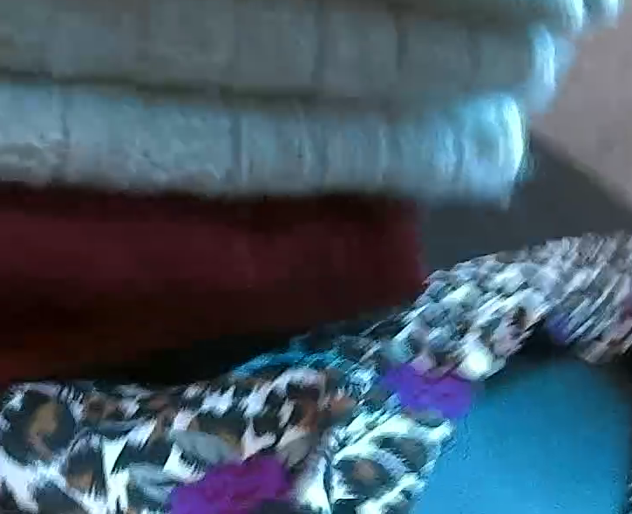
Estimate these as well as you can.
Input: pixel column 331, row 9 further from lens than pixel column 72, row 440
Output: no
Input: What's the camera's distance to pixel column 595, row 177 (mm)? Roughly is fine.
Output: 497 mm
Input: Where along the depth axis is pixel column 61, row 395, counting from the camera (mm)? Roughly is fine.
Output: 127 mm
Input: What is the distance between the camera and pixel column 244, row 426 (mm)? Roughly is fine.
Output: 132 mm
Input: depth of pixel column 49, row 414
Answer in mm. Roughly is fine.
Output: 123 mm
